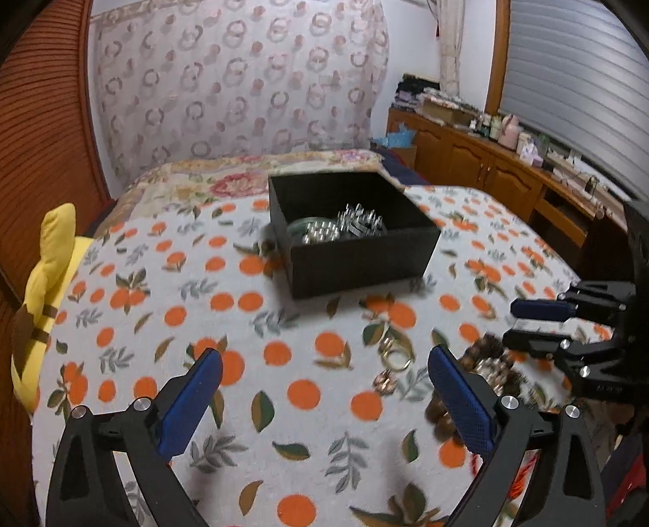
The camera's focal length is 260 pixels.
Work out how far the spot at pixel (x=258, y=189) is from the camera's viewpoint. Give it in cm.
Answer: 100.5
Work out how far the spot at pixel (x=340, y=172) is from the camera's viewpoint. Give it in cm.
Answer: 27.8
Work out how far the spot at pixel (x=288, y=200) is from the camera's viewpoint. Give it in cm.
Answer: 27.6
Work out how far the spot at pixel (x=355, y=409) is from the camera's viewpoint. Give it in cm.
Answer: 14.3
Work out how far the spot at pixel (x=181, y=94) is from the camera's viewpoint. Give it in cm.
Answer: 139.1
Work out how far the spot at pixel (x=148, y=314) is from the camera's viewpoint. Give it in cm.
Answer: 18.3
